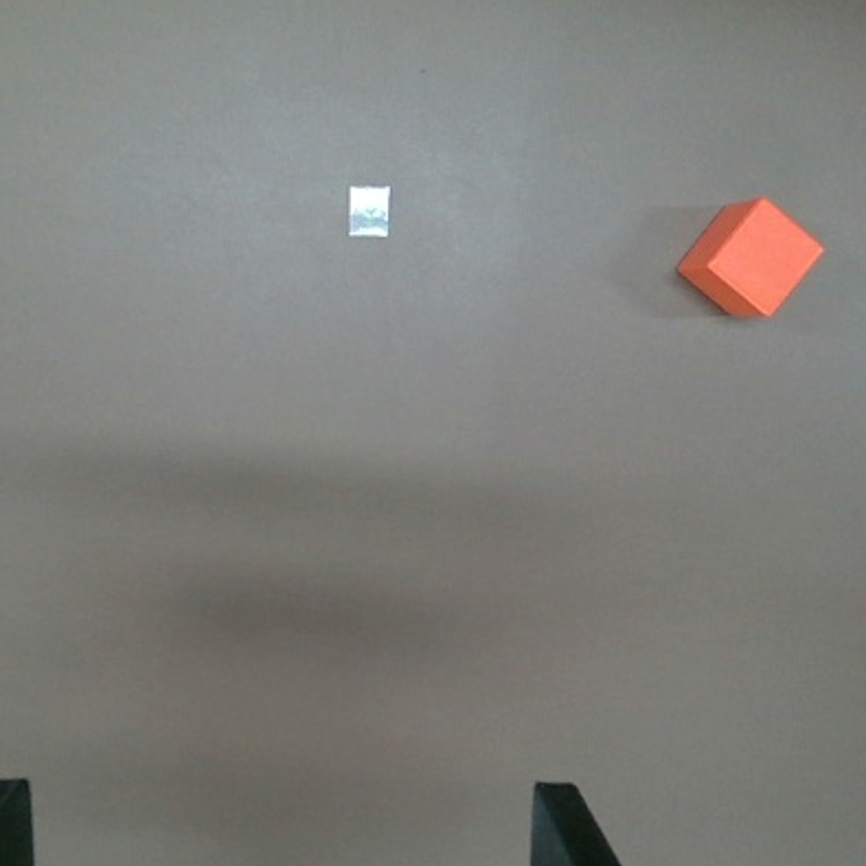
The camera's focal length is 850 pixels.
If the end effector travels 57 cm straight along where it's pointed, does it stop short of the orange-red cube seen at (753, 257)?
no

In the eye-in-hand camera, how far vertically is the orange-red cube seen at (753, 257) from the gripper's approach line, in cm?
Approximately 16.1 cm up.

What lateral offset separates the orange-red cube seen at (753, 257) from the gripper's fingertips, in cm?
Something like 24.7 cm to the right.

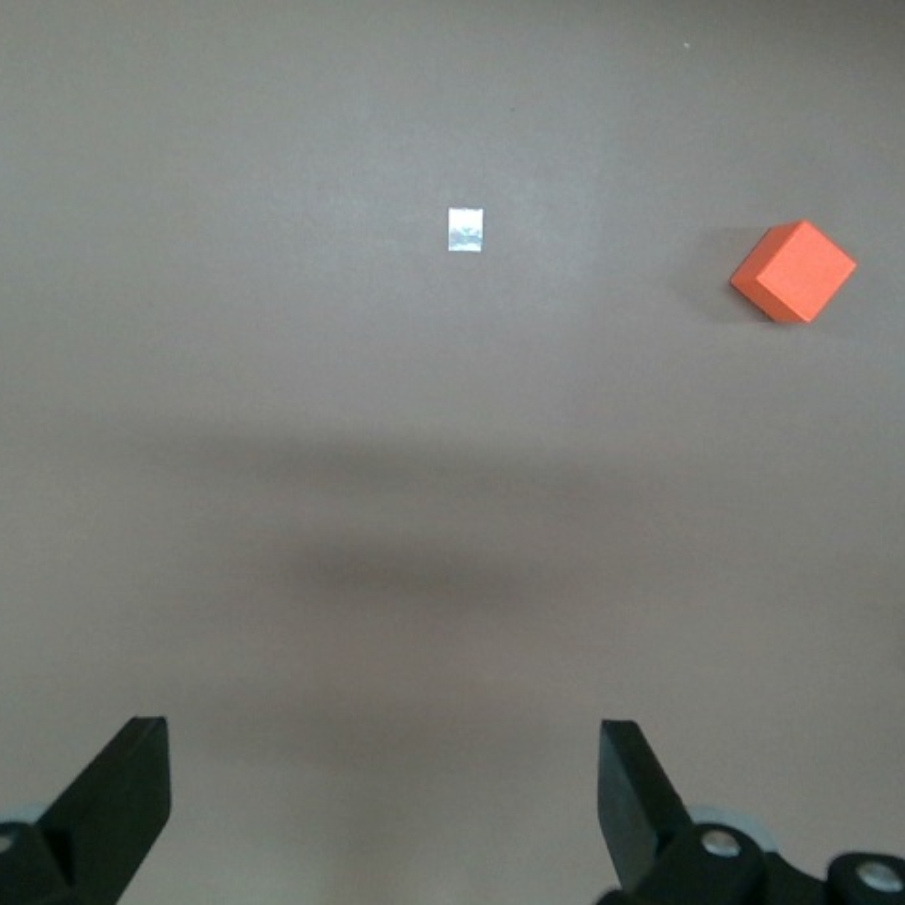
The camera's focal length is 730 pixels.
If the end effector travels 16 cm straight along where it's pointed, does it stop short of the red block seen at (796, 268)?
yes

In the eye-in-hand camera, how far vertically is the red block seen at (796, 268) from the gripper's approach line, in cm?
Approximately 16.1 cm up.

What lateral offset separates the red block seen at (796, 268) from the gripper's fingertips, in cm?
Something like 25.2 cm to the right.

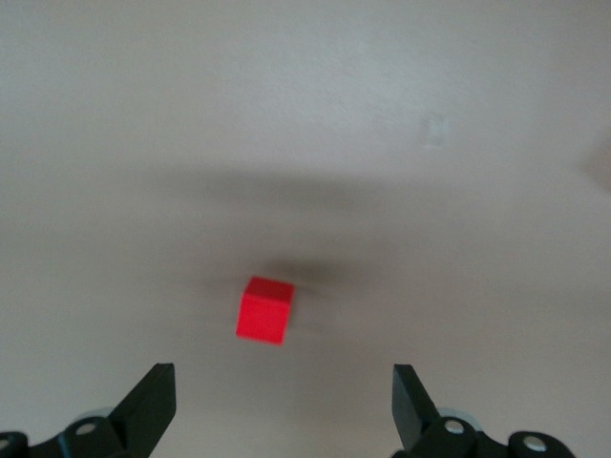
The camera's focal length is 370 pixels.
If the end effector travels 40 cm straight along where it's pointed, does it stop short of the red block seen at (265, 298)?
no

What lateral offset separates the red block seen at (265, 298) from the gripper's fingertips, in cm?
Something like 3.3 cm to the left.

